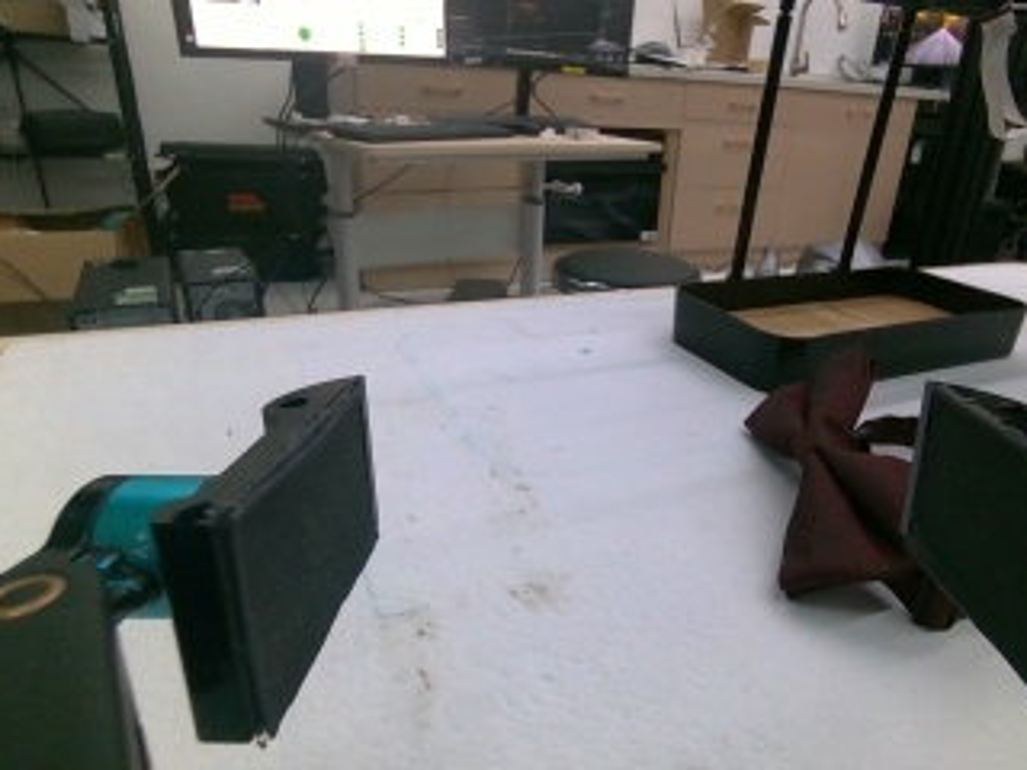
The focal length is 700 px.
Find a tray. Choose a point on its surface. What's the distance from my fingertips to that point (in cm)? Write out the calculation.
Where the fingertips would meet: pixel (631, 431), depth ≈ 11.4 cm
Tray: pixel (929, 328), depth ≈ 36.3 cm
Forward = object depth - fingertip depth = 36.3 - 11.4 = 24.9 cm
Right of the fingertips ≈ 17.7 cm
Down from the fingertips ≈ -3.7 cm
Distance = sqrt(forward^2 + right^2 + down^2) = sqrt(24.9^2 + 17.7^2 + (-3.7)^2) = 30.8 cm
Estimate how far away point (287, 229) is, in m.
2.507
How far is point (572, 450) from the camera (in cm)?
27.8
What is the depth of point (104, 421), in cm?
27.8
